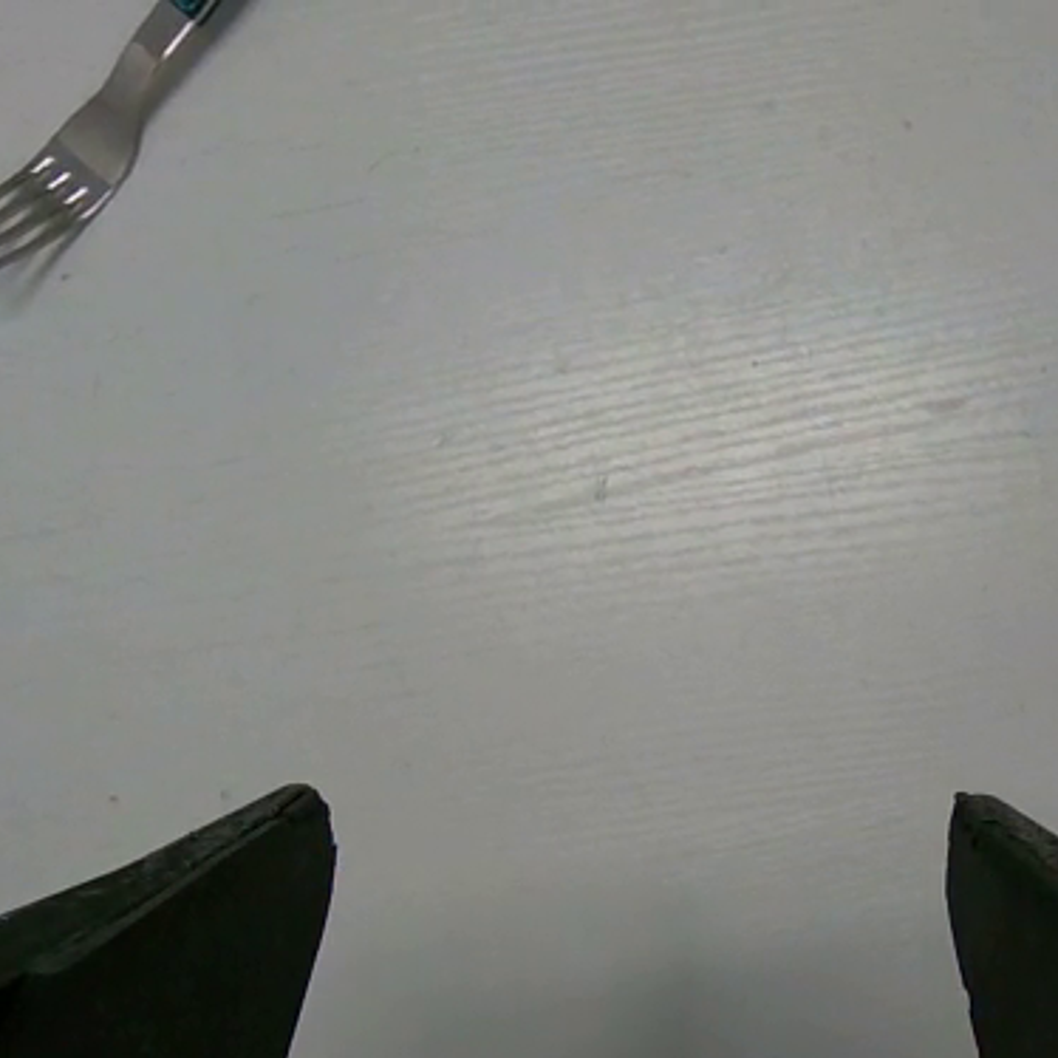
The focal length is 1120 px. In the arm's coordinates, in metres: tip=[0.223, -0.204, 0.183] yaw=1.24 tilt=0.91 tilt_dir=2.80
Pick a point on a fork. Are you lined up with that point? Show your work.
Fork: at (77, 171)
Spot straight below the gripper: (655, 762)
Offset right in the picture ≈ -0.174 m
Offset up in the picture ≈ 0.176 m
Picture right, in the arm's axes = (cos(yaw), sin(yaw)) = (cos(1.24), sin(1.24)) = (0.325, 0.946)
Picture up, in the arm's axes = (-sin(yaw), cos(yaw)) = (-0.946, 0.325)
Move = offset right × picture right + offset up × picture up = -0.174 × (0.325, 0.946) + 0.176 × (-0.946, 0.325) = (-0.223, -0.107) m
New position = tip + move = (0.223, -0.204) + (-0.223, -0.107) = (0.000, -0.311) m
Distance to move = √((-0.223)² + (-0.107)²) = 0.247 m
Lined up (within 0.02 m)? 0.247 ≥ 0.02, so no
